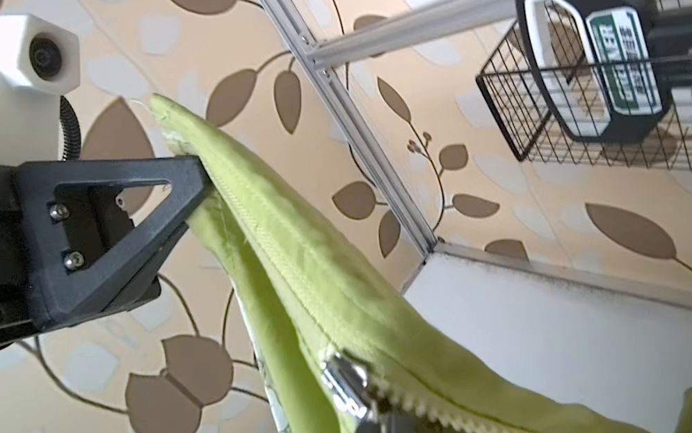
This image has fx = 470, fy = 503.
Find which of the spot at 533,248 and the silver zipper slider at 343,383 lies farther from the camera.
The spot at 533,248 lies farther out.
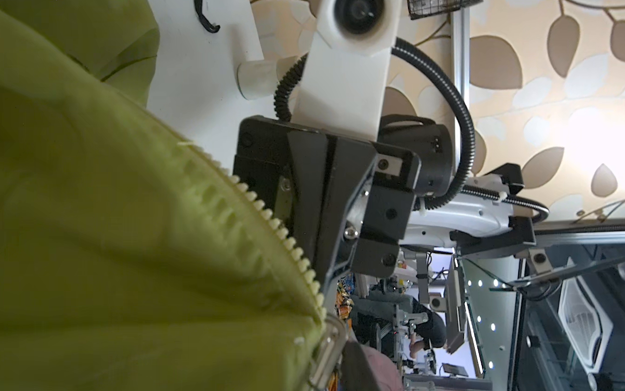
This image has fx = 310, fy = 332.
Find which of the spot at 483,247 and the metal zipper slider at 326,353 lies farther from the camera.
The spot at 483,247 lies farther out.
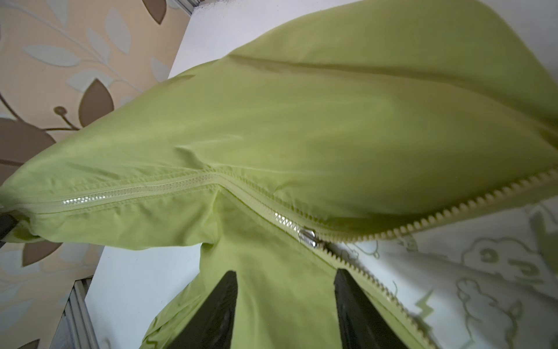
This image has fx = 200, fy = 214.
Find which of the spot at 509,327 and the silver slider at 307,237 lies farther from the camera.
The silver slider at 307,237 lies farther out.
